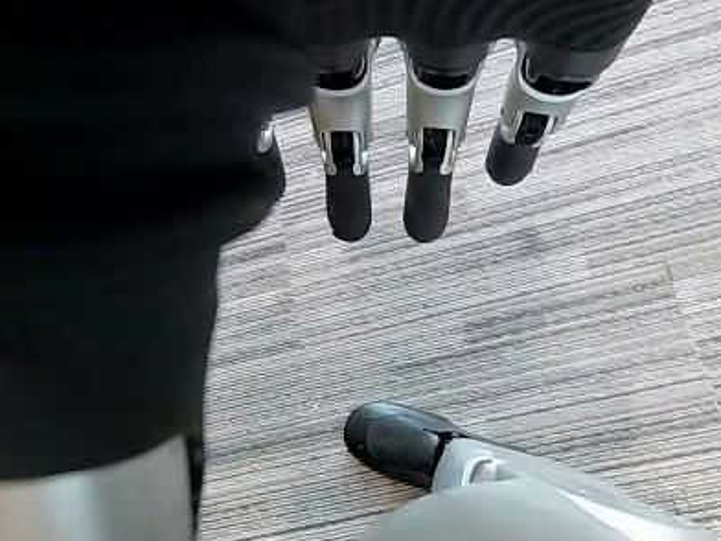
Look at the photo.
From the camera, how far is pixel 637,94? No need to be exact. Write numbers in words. fifty-four centimetres
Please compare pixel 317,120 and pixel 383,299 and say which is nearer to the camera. pixel 317,120
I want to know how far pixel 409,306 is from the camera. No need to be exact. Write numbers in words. fifty-five centimetres
